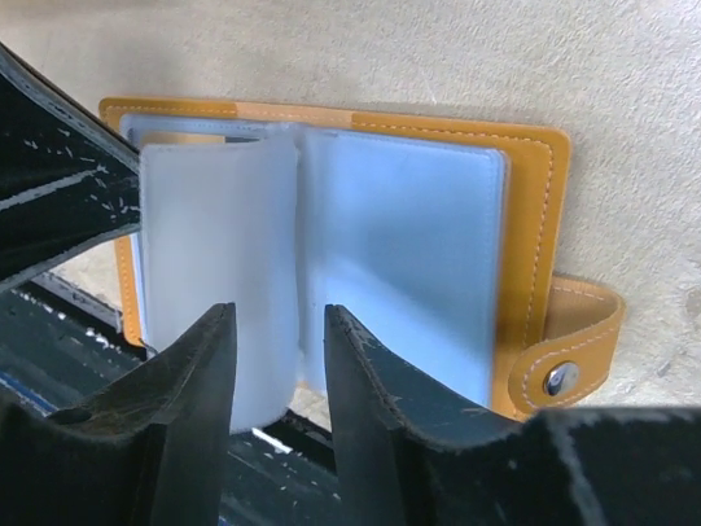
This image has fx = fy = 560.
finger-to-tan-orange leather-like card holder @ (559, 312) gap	3 inches
